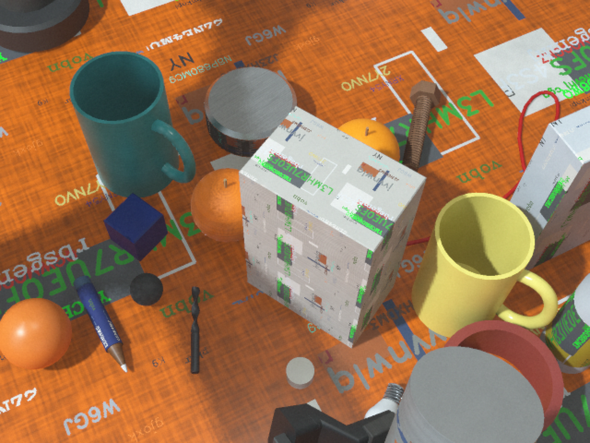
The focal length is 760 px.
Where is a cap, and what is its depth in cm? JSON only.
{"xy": [300, 373], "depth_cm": 59.3}
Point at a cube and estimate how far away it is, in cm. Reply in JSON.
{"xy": [135, 226], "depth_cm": 62.8}
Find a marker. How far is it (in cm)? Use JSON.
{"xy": [100, 319], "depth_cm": 60.9}
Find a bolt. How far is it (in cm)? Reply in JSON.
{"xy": [419, 120], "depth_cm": 70.8}
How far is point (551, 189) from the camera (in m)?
0.55
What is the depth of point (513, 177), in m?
0.70
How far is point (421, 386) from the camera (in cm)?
28.9
